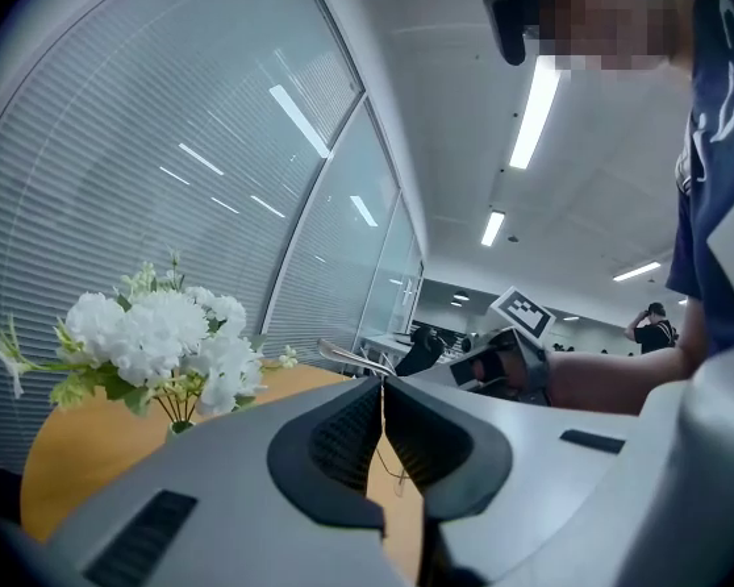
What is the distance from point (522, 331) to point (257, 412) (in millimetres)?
210

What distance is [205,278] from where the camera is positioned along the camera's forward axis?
58.9 centimetres

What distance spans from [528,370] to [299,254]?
0.99 meters

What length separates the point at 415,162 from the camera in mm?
2058

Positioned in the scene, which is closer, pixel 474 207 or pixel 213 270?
pixel 213 270

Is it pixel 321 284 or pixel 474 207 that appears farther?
pixel 474 207

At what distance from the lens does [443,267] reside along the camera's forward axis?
4335mm

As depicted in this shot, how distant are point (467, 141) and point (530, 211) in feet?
6.31

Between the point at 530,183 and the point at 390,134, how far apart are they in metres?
2.54

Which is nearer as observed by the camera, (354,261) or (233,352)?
(233,352)

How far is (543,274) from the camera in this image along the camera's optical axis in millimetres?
3699

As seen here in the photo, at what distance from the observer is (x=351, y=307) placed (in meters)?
1.66

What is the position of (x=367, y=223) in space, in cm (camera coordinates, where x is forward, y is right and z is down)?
(149.2, 0.1, -55.0)

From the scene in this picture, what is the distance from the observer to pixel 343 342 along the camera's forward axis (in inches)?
66.31

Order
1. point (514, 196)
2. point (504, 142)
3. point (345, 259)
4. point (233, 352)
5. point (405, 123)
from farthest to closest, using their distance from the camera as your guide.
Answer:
point (514, 196), point (504, 142), point (405, 123), point (345, 259), point (233, 352)

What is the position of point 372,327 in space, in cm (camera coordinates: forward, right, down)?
(225.4, 6.6, 38.4)

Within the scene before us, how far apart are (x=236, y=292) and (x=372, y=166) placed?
1240 mm

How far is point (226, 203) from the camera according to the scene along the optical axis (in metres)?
0.57

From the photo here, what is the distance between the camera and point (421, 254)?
12.200 ft

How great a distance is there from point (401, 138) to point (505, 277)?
379.9cm

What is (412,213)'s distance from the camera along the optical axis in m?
2.48

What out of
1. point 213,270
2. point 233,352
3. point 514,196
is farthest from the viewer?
point 514,196

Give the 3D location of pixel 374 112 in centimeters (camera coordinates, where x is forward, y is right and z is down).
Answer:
(103.6, 2.7, -120.7)
